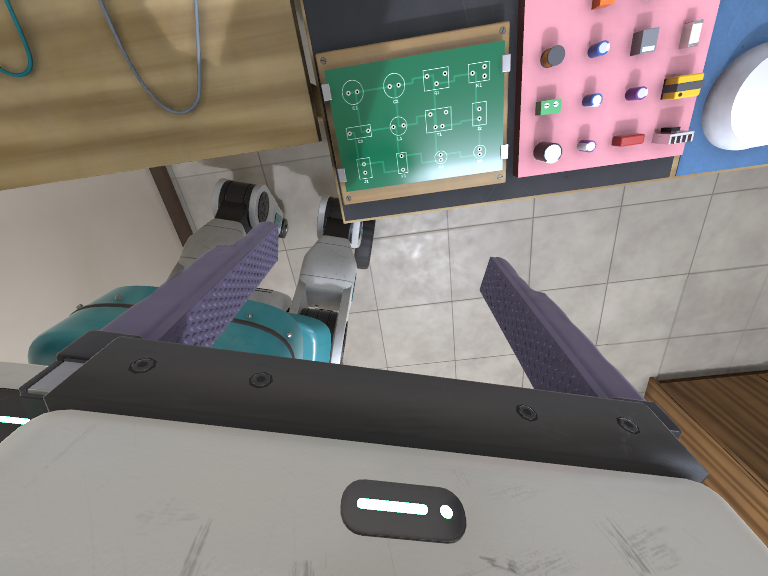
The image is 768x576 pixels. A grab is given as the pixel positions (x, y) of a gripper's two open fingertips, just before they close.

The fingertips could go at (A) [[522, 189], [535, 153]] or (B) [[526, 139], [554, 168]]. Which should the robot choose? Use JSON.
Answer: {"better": "B", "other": "finger_hits_object"}

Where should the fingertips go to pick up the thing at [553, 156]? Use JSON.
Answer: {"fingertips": [[536, 169], [550, 132]]}

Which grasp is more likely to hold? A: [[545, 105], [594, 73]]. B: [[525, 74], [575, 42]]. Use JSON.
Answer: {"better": "B", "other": "misses"}

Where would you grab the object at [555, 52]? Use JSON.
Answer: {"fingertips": [[547, 37], [551, 78]]}

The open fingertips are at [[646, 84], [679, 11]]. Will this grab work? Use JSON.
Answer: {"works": false, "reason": "misses"}

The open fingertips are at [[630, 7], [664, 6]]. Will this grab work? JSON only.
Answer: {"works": false, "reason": "misses"}

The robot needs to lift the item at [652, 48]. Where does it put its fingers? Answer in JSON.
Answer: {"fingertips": [[621, 46], [659, 41]]}

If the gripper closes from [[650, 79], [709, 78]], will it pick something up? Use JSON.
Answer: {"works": true}

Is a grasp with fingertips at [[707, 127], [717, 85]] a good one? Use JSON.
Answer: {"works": false, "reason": "misses"}

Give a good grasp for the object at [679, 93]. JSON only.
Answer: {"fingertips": [[672, 109], [682, 64]]}

